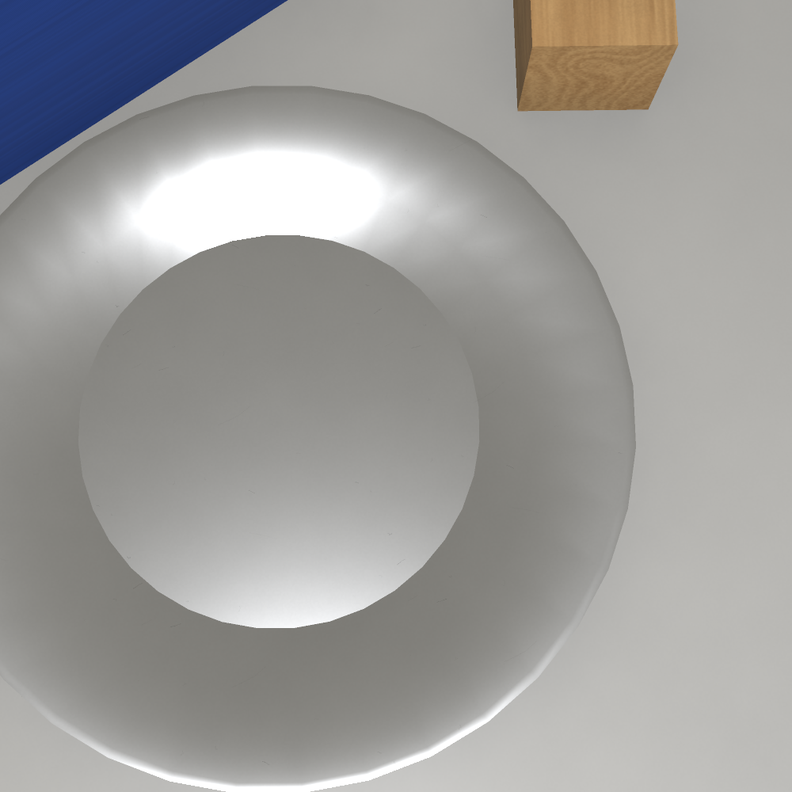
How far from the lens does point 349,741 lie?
37.2cm

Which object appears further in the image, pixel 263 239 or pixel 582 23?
pixel 263 239

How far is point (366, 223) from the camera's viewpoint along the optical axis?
16.36 inches

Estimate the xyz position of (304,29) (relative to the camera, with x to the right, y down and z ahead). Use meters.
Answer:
(-0.033, -0.131, 0.439)

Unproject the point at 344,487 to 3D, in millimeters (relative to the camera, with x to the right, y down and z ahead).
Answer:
(-17, 30, 399)

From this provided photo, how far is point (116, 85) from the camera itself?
1.372ft

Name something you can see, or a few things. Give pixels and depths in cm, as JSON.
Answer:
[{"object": "plate", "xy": [297, 439], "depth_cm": 40.2}]

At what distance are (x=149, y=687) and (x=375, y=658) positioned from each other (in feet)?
0.229

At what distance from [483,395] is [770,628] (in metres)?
0.119

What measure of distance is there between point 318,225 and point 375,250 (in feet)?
0.069

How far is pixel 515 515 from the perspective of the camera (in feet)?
1.285

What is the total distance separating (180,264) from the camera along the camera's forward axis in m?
0.415

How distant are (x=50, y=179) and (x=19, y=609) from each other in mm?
141

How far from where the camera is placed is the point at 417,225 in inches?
16.25

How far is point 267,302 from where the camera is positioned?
1.353 ft

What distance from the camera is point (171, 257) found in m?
0.415

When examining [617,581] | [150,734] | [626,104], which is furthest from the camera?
[626,104]
